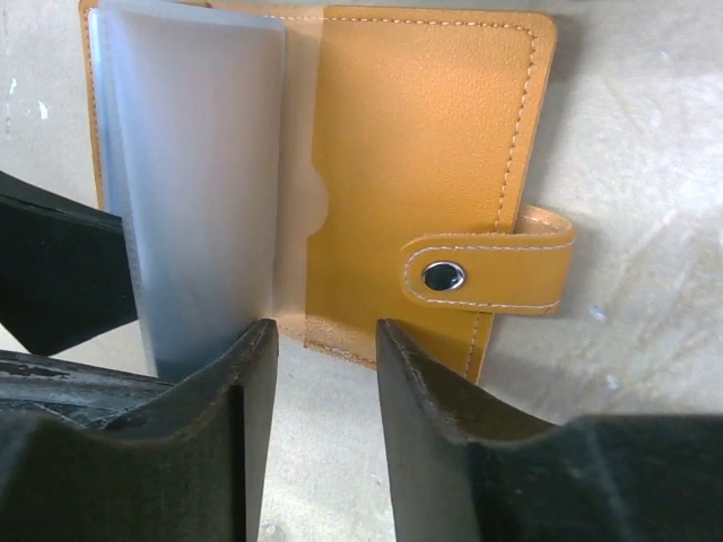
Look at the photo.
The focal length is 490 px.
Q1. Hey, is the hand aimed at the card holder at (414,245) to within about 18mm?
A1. No

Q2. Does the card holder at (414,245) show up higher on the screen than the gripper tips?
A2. Yes

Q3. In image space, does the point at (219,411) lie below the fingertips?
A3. Yes

